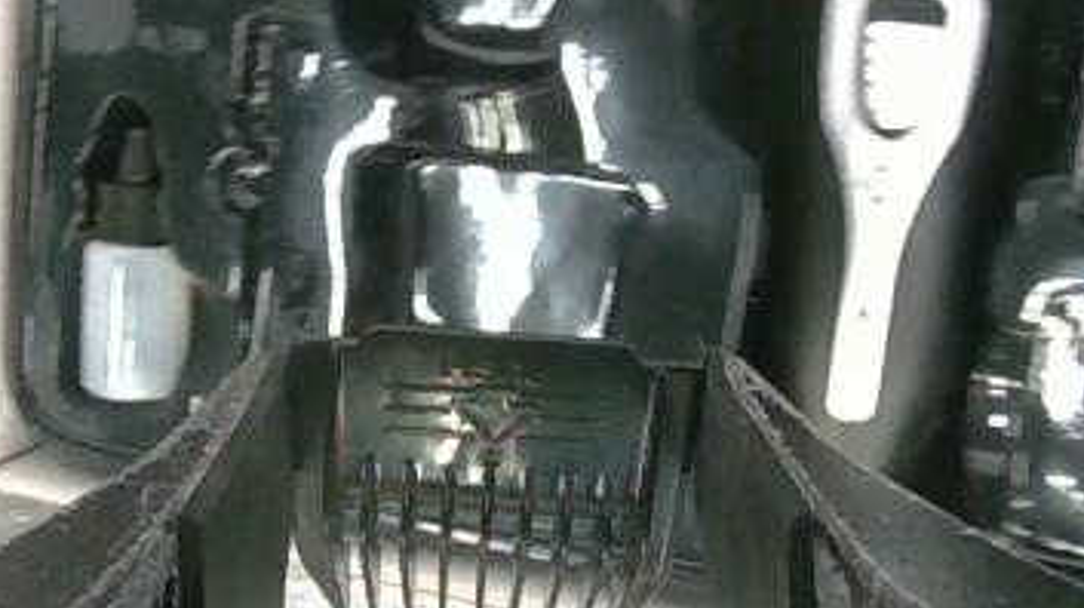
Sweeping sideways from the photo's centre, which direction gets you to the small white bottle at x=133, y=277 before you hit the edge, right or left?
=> Left.
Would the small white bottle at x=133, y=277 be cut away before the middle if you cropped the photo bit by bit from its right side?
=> No.
